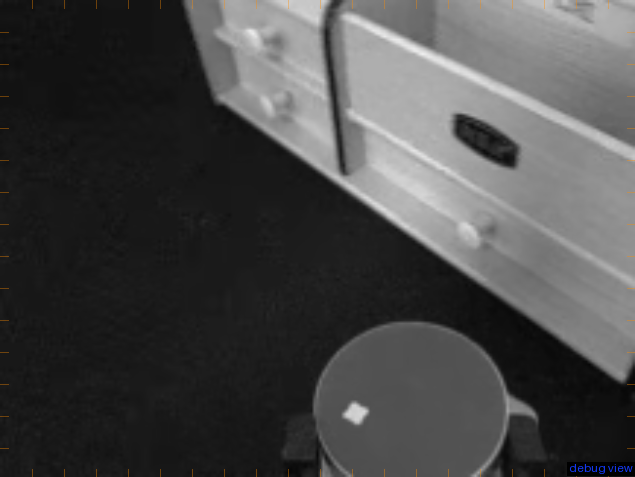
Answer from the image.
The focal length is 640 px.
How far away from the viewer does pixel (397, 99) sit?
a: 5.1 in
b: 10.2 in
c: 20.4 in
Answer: b
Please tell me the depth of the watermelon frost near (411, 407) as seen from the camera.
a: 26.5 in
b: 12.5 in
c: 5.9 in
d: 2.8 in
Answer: c
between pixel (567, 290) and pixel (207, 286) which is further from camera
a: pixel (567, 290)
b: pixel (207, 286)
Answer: b
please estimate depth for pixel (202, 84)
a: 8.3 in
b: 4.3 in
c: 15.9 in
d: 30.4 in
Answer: c
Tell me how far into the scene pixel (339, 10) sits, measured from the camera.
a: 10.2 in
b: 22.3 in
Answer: a
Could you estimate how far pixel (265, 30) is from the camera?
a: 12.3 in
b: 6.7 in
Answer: a
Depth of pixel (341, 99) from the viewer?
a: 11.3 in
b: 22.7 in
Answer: a
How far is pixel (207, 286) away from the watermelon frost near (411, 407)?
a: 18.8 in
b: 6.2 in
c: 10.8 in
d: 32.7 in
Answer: b
